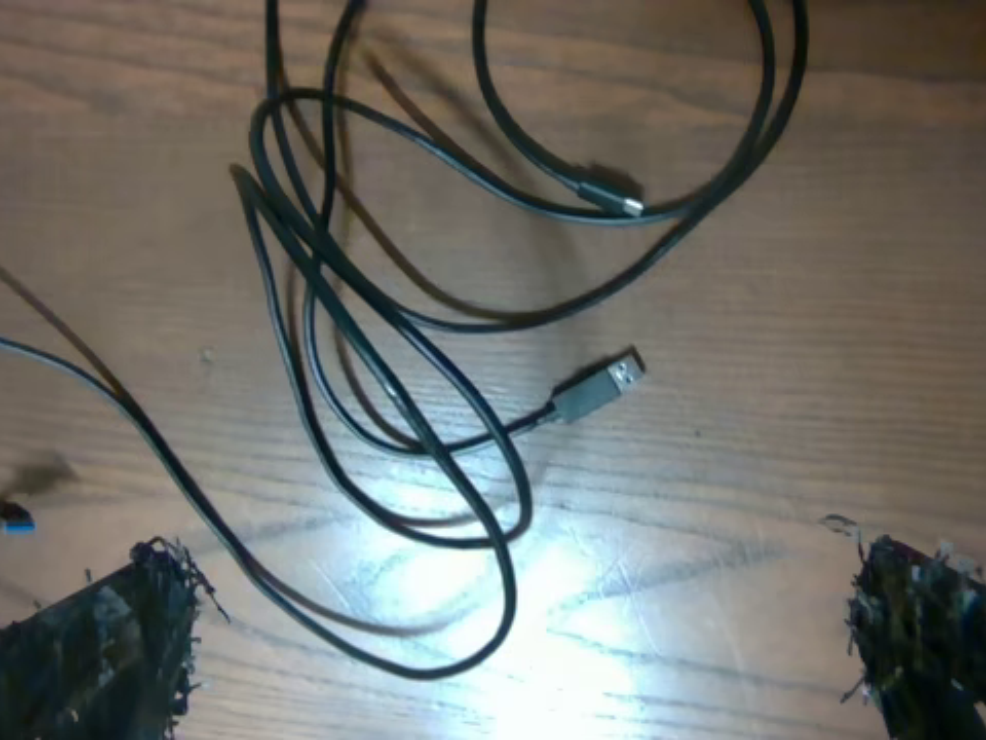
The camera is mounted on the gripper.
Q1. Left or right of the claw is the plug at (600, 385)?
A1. Right, I think.

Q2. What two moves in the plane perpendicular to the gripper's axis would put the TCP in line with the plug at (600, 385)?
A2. Move 3.9 cm to the right and 5.4 cm down.

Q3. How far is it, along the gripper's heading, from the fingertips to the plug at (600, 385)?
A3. The plug at (600, 385) is 18.5 cm ahead.

